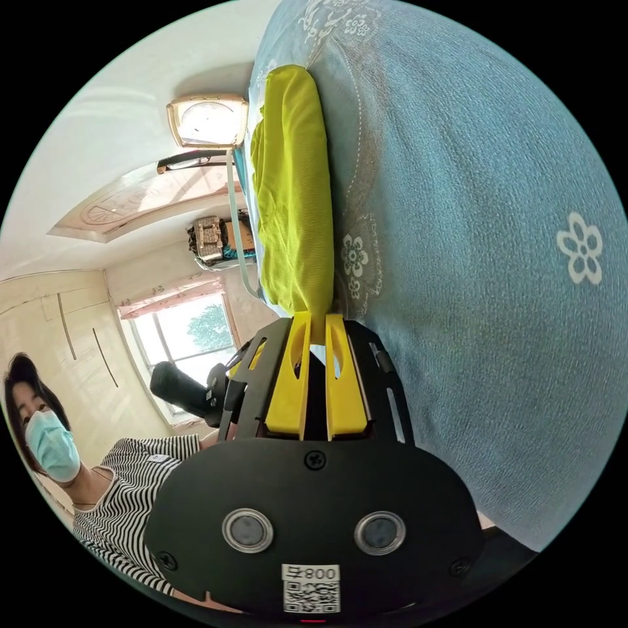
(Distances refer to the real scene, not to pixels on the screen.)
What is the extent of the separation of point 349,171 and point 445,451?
0.268 meters

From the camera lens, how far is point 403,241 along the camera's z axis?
121mm

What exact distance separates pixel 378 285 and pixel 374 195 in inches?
3.22

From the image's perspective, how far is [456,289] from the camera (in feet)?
0.292

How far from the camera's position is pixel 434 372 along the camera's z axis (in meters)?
0.114

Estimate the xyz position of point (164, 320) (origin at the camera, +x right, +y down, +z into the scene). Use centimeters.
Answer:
(-333.3, 5.2, 320.5)

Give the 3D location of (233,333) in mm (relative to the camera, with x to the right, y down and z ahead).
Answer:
(-1794, 332, 3708)

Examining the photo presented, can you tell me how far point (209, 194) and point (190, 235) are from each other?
0.804m

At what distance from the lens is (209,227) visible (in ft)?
7.196

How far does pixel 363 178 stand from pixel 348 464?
0.201 m

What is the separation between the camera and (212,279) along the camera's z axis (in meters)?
3.177

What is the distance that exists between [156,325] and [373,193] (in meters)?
4.730

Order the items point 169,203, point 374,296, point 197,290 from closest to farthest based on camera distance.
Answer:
point 374,296
point 169,203
point 197,290

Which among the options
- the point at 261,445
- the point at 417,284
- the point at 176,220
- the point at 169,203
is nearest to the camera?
the point at 261,445

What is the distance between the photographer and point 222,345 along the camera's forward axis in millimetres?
3843

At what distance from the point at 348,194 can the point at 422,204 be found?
0.093m

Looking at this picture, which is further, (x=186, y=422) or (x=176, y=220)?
(x=186, y=422)

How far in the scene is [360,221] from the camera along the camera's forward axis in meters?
0.161

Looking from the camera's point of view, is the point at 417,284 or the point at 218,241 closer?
the point at 417,284

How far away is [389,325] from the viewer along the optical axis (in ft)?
0.522

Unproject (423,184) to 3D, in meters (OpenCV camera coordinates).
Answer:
(0.069, -0.086, 0.087)

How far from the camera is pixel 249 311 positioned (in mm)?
3692

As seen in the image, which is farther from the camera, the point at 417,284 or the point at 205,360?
the point at 205,360
